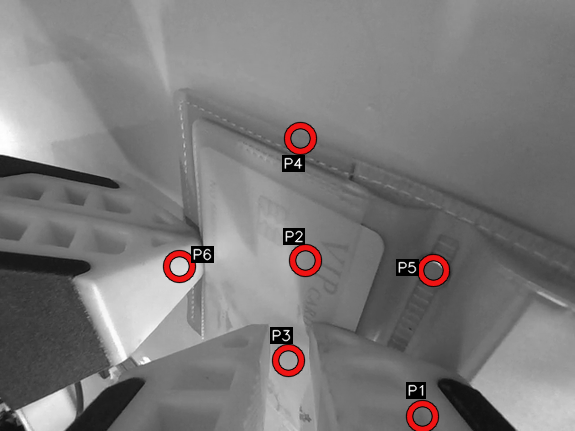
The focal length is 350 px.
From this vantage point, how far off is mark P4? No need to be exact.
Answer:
Roughly 3 inches
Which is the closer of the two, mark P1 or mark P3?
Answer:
Mark P1
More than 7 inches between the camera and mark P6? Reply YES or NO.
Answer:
NO
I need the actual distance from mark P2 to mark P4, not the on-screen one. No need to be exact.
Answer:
Roughly 1 inch
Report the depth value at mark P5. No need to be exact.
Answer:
Roughly 3 inches
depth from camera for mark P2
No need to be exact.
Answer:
Roughly 3 inches
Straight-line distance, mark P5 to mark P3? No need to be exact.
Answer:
Roughly 2 inches
